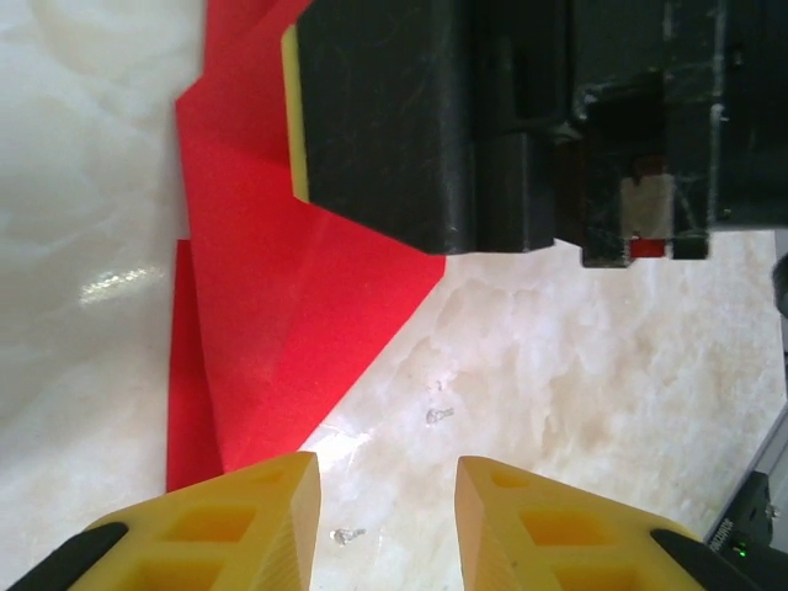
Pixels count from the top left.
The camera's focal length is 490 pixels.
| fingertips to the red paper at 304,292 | 2.6 cm to the left / 0.9 cm up / 6.4 cm forward. |
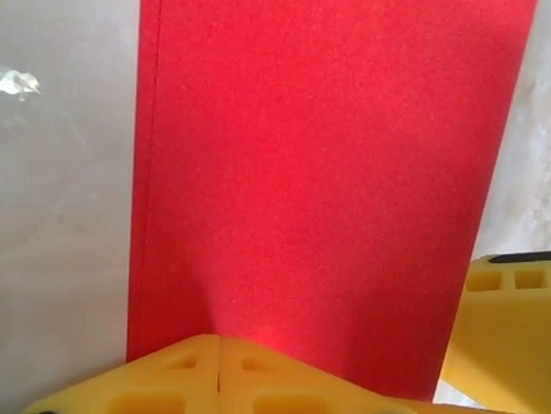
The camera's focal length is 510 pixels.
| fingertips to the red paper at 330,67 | 2.0 cm to the right / 4.9 cm up / 2.4 cm forward. |
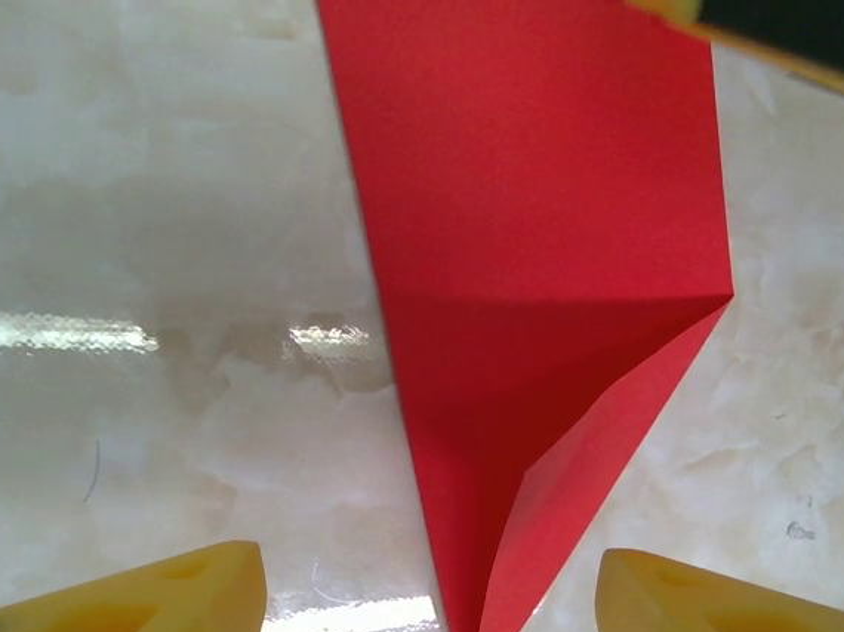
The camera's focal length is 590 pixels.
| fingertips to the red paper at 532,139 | 2.6 cm to the right / 5.7 cm up / 9.8 cm forward. |
